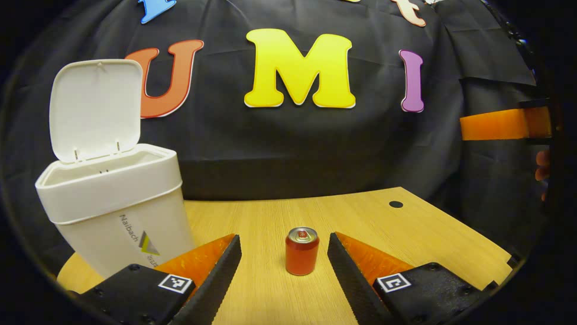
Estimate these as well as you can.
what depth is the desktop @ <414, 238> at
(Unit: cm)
38.0 centimeters or so.

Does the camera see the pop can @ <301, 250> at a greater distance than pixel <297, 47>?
No

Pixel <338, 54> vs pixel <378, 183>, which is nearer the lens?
Pretty sure it's pixel <338, 54>.

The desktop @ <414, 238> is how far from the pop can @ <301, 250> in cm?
Around 32.7 centimeters.

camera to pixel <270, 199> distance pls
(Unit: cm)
Pixel <270, 199> sits about 61.8 centimeters away.

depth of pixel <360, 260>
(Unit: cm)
Approximately 9.8 centimeters.

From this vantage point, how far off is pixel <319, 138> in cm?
Pixel <319, 138> sits about 56.4 centimeters away.

